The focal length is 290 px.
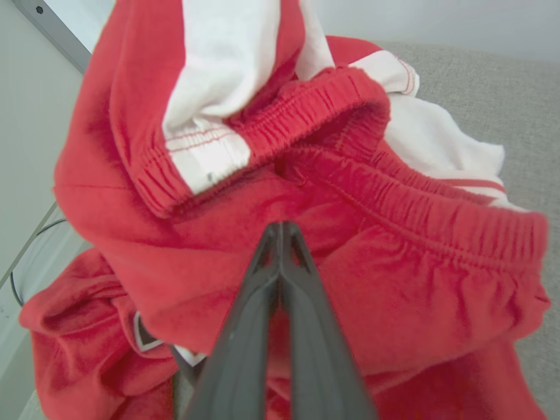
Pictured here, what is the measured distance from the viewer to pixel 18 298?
1.865ft

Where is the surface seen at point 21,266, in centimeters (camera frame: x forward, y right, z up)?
(60.5, -59.2, -12.8)

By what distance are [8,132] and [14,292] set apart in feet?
1.127

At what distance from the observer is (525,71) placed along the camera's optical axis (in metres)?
0.182

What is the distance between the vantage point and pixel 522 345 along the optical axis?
0.109m

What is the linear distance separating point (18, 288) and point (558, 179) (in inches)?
34.30

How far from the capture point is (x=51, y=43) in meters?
0.543

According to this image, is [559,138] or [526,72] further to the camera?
[526,72]

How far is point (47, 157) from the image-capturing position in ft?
1.941

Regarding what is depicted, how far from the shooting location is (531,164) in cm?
14.5

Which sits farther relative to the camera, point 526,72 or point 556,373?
point 526,72

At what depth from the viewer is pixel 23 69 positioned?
0.516 m

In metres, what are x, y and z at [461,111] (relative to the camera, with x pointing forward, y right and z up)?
(0.172, 0.112, 0.061)

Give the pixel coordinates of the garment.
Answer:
(399,280)

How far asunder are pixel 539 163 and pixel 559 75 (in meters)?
0.081

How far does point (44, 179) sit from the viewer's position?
0.597 metres

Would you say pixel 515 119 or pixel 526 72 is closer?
pixel 515 119

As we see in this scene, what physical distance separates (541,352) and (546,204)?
7.1 centimetres
